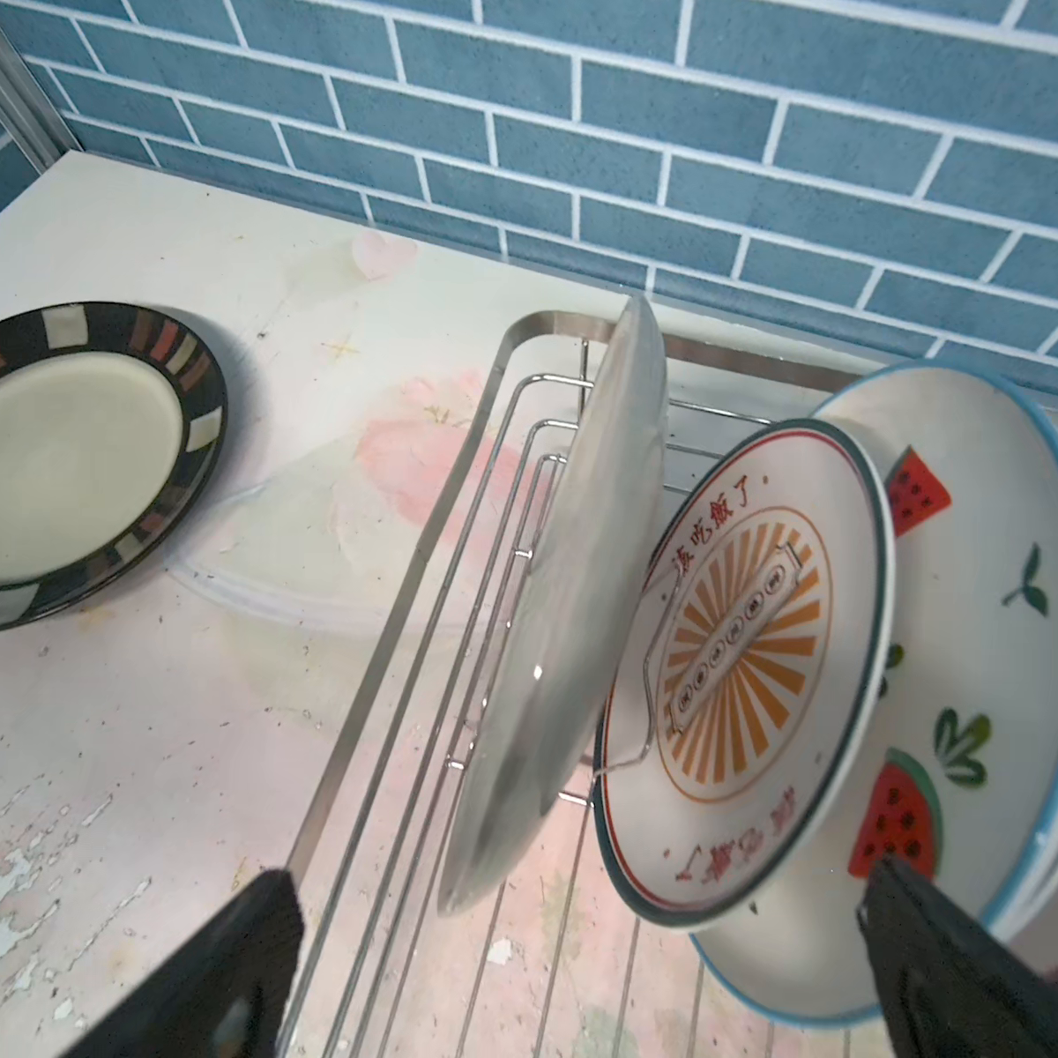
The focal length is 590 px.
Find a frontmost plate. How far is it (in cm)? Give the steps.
Position in the image: (702, 813)
Endpoints: (670, 925), (828, 424)
Size in pixels = sqrt((828 - 670)^2 + (925 - 424)^2) = 525 px
Actual size ≈ 16.5 cm
Distance from the camera = focal length * actual size / size in pixels = 590 * 16.5 / 525 = 18.5 cm
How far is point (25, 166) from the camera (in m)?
0.55
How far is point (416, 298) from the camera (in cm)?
45.2
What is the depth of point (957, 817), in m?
0.14
